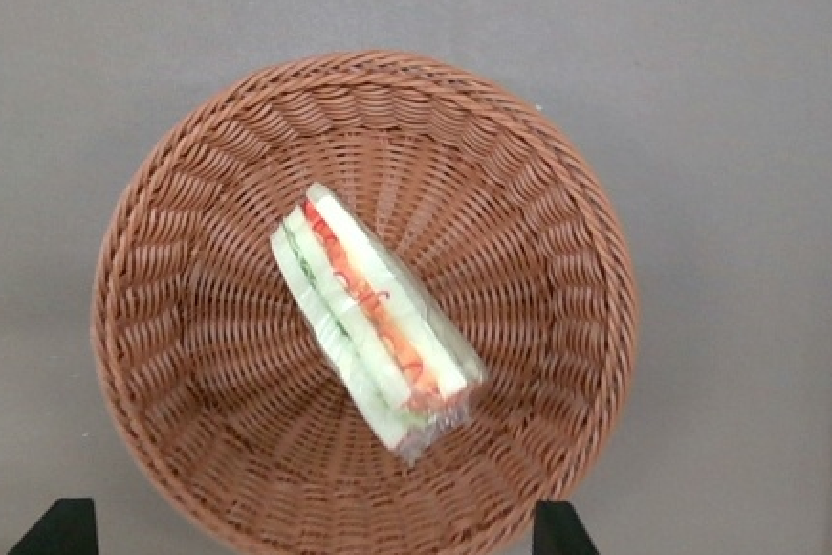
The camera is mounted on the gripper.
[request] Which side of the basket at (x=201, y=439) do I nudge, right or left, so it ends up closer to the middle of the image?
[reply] left
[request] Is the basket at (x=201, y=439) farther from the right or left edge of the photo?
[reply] right
